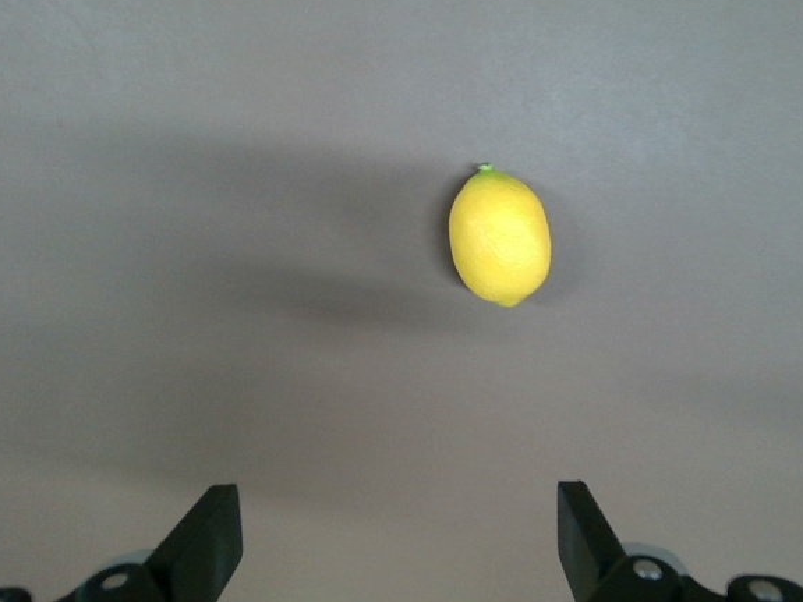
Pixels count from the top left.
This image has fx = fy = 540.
[request] How should I move — left/right, up/down — so the gripper aims at the lemon? A rough figure will do. Say it as you would aloud.
[reply] Two inches right and three inches up.
[request] How far in front of the tool tip does the lemon sit along the gripper's axis, ignoring sideways offset? A rough figure will do. Say it as you would aloud.
[reply] Seven inches.
